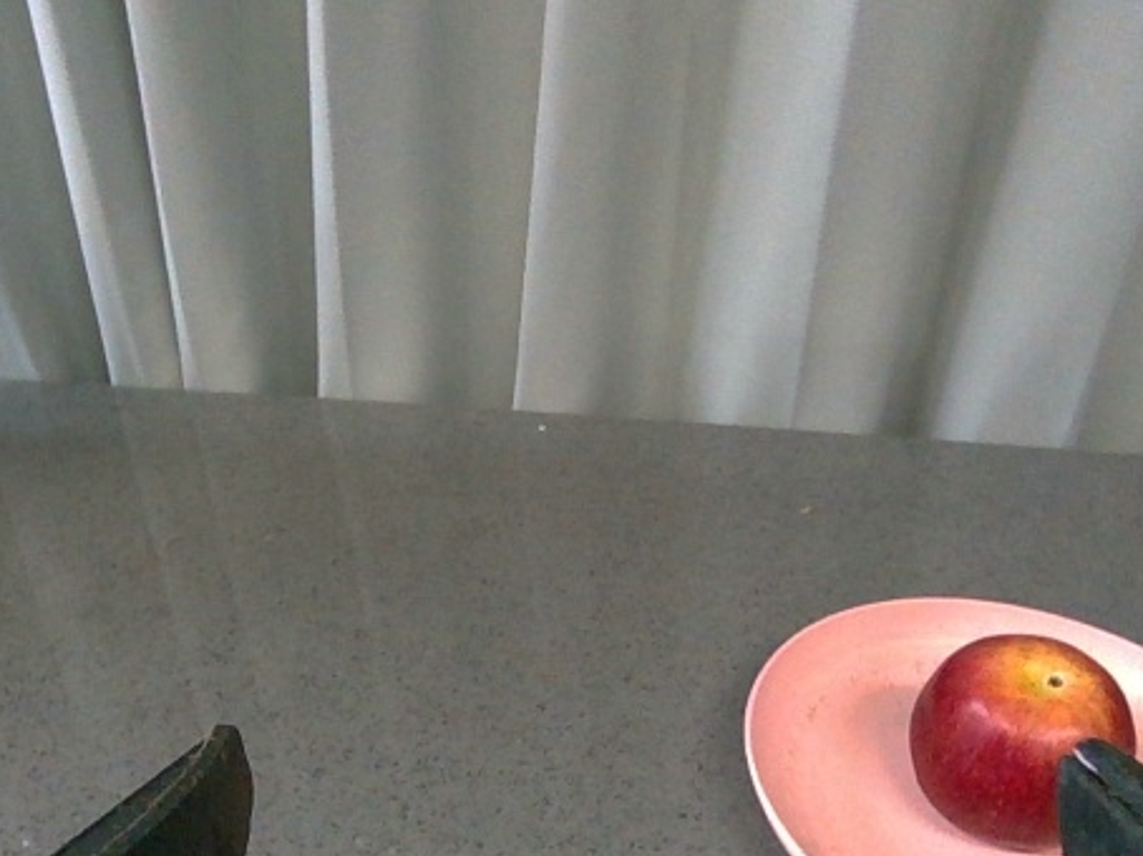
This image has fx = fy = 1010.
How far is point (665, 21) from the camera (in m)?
0.613
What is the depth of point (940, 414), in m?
0.734
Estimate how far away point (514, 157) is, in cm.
67.4
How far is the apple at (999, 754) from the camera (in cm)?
38.2
